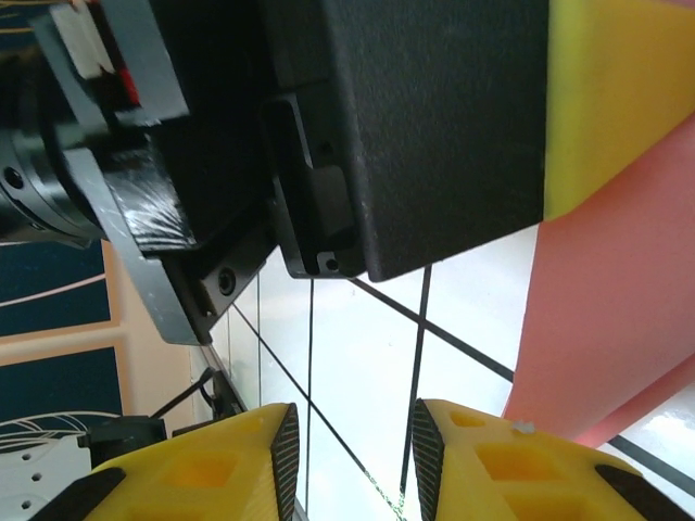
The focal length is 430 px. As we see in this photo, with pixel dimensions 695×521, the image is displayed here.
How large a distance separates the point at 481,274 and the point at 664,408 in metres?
0.060

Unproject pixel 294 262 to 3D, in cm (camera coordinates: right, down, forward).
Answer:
(-1.2, -0.1, 9.7)

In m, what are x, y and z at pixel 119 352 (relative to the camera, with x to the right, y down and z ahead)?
(-0.354, 0.136, 0.664)

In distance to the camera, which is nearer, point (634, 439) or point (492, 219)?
point (492, 219)

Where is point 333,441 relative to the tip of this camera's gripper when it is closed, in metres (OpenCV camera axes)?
(-0.010, 0.071, 0.163)

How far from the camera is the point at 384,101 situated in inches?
2.67

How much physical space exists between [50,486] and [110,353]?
36.6cm

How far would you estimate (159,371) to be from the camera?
27.85 inches

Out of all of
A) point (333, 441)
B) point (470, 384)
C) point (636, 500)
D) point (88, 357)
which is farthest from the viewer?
point (88, 357)

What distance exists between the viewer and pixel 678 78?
70 mm

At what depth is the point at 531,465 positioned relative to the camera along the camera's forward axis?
0.069 meters

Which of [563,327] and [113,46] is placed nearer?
[113,46]

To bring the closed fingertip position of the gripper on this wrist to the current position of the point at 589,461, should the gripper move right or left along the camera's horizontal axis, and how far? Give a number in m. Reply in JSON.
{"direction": "right", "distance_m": 0.034}

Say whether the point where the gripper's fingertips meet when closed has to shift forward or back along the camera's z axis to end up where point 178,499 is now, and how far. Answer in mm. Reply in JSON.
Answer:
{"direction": "back", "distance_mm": 37}

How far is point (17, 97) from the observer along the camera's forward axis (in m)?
0.101

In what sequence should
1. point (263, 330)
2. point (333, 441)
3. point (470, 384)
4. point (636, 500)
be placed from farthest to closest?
point (263, 330) → point (333, 441) → point (470, 384) → point (636, 500)

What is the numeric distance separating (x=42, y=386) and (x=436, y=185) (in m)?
0.735

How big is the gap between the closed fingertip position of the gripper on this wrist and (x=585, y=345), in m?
0.065

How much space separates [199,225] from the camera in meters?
0.070

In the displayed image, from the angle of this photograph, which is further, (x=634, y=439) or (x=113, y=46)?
(x=634, y=439)

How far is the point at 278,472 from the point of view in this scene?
2.94 inches

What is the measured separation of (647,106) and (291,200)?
0.066 meters

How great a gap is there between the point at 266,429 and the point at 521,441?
0.141ft

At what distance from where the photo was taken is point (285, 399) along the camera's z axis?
0.325 meters

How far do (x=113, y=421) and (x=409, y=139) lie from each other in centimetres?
41.6

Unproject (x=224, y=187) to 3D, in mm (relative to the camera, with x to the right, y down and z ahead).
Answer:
(-22, -14, 75)

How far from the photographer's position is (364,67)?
2.59 inches
